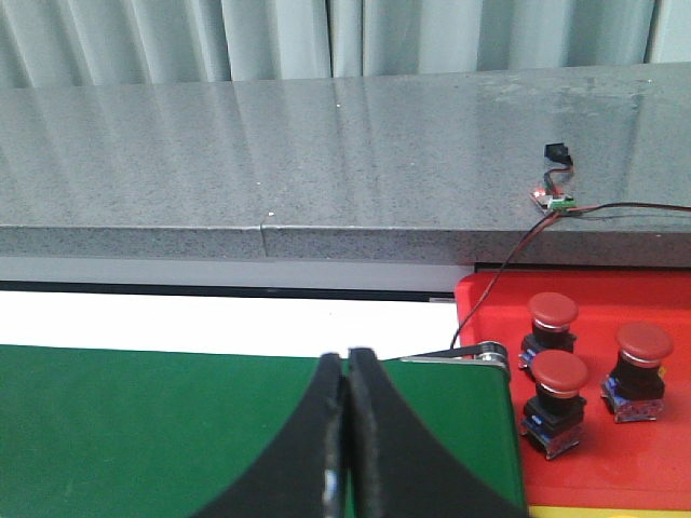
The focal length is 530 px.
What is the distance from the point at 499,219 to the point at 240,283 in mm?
293

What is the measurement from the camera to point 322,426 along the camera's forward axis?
8.3 cm

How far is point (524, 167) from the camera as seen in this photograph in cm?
62.2

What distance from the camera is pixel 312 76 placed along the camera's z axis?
1075 mm

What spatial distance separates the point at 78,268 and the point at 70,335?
93mm

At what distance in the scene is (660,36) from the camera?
0.998 metres

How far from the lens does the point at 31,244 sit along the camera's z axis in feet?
1.991

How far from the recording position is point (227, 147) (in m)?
0.761

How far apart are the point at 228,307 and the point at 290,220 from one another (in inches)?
5.02

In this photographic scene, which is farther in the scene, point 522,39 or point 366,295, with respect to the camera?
point 522,39

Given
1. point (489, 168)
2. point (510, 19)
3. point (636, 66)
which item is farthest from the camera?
point (510, 19)

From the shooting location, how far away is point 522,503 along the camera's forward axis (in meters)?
0.302

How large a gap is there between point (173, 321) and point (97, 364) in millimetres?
155

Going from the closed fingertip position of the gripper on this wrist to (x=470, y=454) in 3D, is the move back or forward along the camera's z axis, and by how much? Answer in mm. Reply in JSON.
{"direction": "forward", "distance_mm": 212}

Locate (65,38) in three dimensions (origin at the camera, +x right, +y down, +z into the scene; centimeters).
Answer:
(-59.8, -45.0, 115.7)

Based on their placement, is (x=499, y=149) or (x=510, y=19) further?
(x=510, y=19)

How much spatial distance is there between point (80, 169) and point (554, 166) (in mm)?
608

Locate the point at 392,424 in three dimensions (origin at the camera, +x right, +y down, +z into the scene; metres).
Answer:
(0.008, 0.028, 0.083)

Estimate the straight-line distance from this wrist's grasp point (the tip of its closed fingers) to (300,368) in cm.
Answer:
29.4

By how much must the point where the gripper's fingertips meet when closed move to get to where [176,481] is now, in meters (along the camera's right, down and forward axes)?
(-0.105, 0.112, 0.212)

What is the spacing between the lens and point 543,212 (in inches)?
20.59

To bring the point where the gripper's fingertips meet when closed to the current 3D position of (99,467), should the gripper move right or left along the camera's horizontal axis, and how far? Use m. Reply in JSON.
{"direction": "left", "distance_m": 0.158}

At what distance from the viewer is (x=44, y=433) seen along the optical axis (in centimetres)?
37.0

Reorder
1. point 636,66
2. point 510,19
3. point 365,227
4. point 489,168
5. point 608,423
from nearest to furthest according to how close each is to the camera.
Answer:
point 608,423, point 365,227, point 489,168, point 636,66, point 510,19

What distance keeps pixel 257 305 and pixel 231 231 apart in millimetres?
93

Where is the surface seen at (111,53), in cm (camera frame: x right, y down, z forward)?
(-49.0, -41.1, 114.0)

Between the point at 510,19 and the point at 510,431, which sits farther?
the point at 510,19
